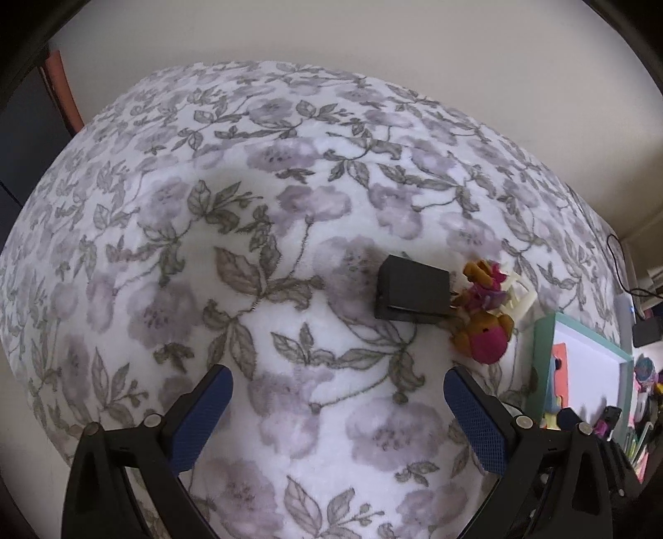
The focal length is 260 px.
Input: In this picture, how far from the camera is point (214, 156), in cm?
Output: That's 21 cm.
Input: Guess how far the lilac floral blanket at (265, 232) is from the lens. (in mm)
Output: Maybe 202 mm.
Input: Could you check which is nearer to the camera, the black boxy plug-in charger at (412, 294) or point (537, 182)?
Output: The black boxy plug-in charger at (412, 294), it seems.
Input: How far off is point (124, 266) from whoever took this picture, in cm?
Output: Estimated at 18 cm.
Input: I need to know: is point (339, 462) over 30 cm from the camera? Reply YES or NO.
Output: NO
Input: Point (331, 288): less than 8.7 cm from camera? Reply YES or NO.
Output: NO
